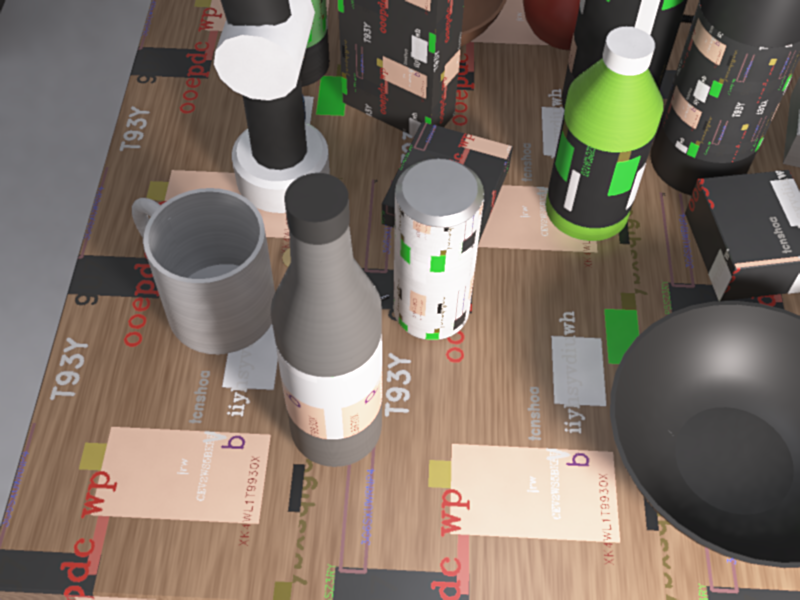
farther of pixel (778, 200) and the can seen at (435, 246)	pixel (778, 200)
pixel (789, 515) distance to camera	61.5 cm
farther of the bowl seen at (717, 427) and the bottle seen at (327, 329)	the bowl
